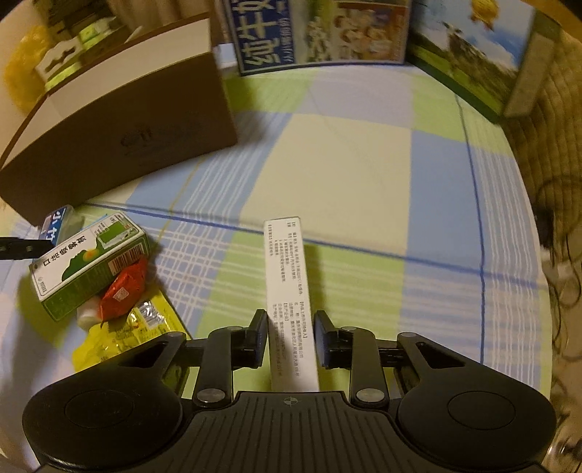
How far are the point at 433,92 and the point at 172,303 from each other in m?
0.432

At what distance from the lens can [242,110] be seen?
318 mm

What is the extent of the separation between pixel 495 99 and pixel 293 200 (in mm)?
323

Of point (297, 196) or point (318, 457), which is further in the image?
point (297, 196)

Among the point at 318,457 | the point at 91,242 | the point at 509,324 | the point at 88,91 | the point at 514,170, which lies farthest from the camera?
the point at 88,91

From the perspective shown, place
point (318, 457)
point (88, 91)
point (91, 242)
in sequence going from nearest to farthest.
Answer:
point (318, 457) → point (91, 242) → point (88, 91)

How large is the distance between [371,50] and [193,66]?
0.304 meters

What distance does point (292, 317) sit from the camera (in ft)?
0.451

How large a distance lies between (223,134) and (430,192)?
22.0 centimetres

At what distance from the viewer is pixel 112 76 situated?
0.322m

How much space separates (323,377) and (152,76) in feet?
0.903

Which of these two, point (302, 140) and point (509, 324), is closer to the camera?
point (509, 324)

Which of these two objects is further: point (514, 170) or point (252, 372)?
point (514, 170)

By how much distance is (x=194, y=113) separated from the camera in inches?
9.12

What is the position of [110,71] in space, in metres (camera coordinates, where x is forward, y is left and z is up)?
(0.313, 0.311, 0.310)

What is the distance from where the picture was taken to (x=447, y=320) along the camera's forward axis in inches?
7.04

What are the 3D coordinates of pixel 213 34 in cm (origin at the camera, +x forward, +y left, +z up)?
(22.8, 8.8, 24.8)

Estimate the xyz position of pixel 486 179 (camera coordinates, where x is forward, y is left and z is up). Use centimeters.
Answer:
(23.5, -21.5, 7.9)

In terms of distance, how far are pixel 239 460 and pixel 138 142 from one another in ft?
0.961

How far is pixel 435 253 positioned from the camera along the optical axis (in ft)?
0.673

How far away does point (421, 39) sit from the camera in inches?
12.02

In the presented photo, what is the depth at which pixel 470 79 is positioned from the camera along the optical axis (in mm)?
269

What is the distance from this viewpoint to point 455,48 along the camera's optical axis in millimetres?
258
